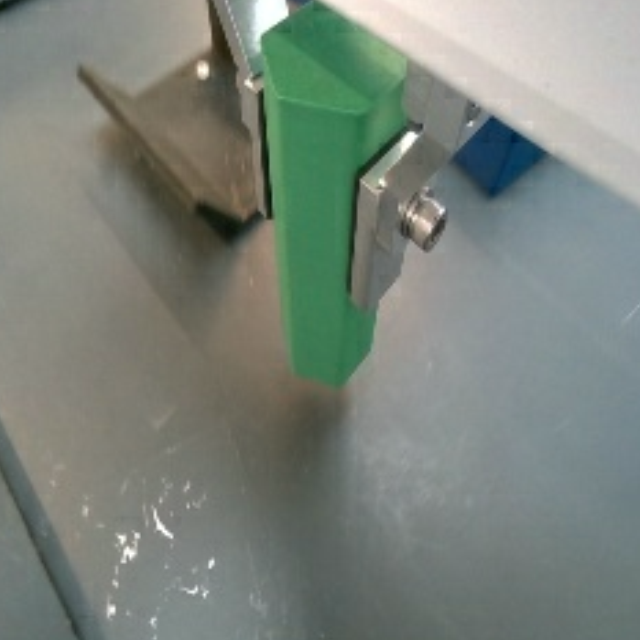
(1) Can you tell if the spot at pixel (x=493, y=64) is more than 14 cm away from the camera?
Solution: no
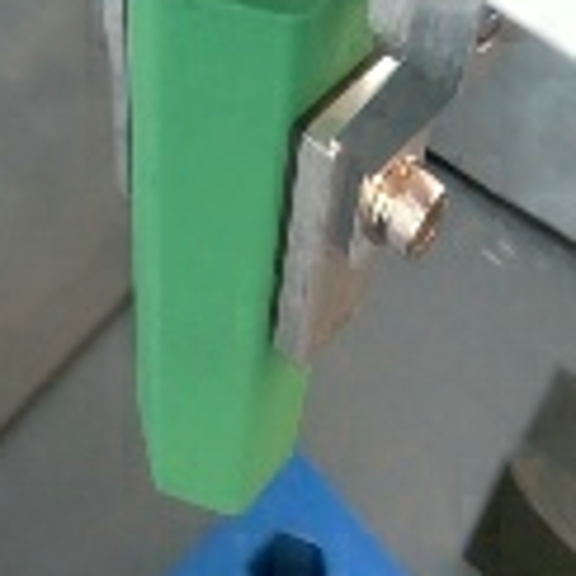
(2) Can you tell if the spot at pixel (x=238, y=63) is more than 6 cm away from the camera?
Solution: yes
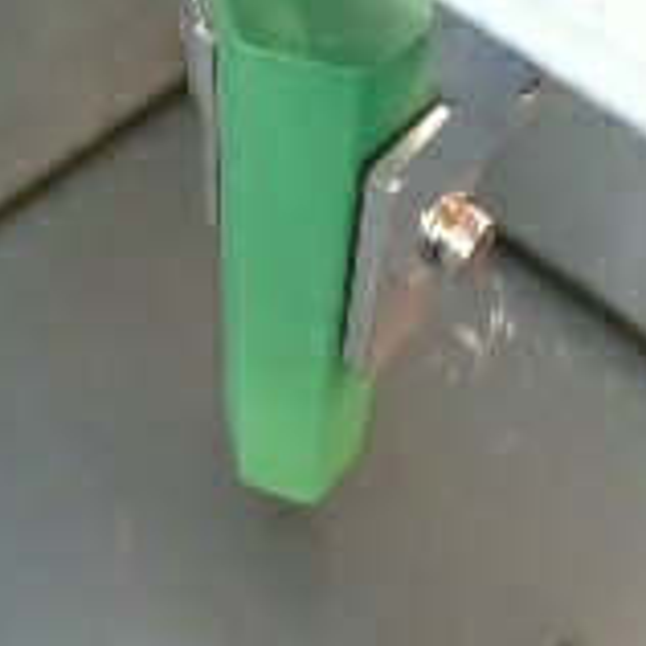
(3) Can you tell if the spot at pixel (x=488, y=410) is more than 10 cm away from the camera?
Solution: yes
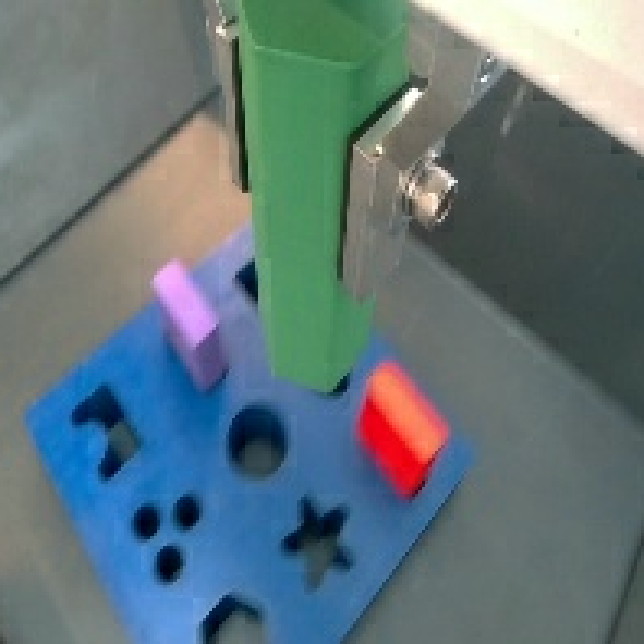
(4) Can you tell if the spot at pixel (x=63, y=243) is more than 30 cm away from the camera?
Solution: yes
